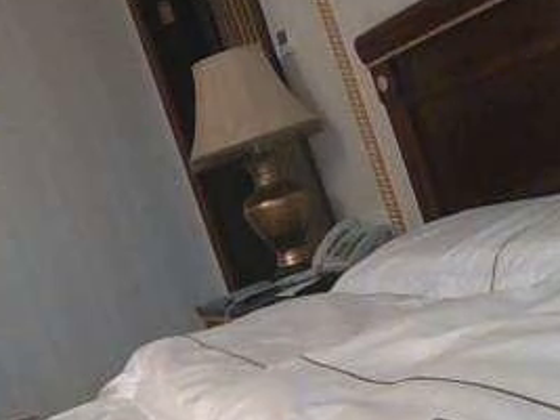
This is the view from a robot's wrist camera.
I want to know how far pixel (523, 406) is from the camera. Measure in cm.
69.1 cm
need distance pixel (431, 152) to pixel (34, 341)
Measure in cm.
213.3 cm
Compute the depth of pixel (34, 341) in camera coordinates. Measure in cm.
355.1 cm
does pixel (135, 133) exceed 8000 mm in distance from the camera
nope
